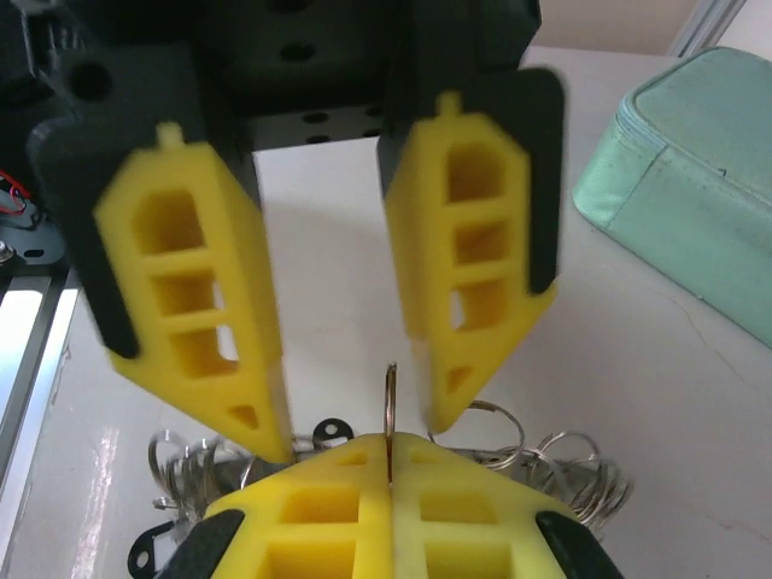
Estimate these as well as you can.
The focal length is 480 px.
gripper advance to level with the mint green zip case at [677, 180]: 26.0 centimeters
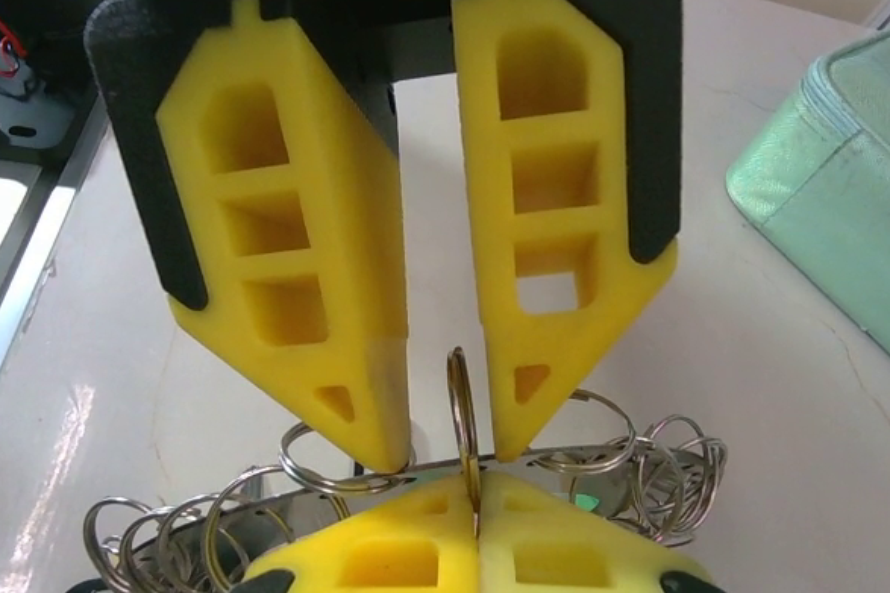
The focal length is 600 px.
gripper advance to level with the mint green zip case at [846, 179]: 25.6 centimeters
